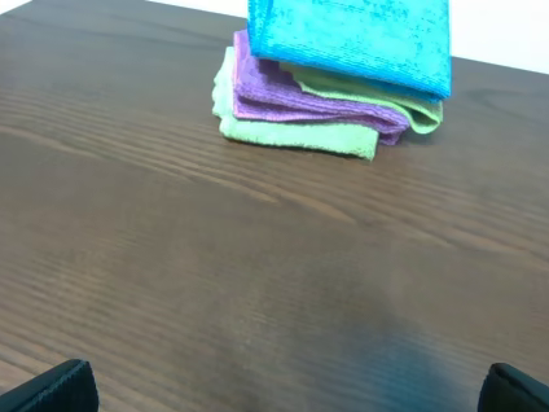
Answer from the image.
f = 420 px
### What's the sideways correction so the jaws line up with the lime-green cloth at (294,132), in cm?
Right 0.9 cm.

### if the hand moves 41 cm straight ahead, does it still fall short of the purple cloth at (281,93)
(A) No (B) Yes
A

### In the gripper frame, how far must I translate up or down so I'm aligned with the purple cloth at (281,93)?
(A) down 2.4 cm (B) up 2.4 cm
B

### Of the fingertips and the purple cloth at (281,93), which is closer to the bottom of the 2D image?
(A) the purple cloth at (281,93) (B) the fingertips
B

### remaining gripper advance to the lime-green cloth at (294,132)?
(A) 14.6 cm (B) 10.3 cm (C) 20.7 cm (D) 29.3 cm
D

